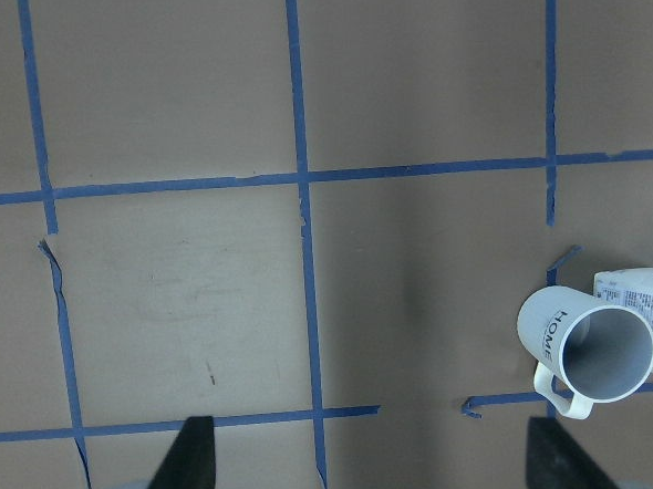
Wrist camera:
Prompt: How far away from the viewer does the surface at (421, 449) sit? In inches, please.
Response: Around 20.8in.

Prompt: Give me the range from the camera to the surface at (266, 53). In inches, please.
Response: Around 18.7in.

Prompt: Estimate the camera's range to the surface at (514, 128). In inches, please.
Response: Around 19.4in.

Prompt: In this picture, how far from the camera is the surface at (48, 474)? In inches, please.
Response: Around 20.4in.

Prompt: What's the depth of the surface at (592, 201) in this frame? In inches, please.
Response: Around 19.8in.

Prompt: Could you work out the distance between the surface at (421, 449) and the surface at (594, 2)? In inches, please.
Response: Around 18.4in.

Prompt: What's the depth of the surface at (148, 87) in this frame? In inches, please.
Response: Around 18.7in.

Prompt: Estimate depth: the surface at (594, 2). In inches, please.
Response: Around 18.9in.

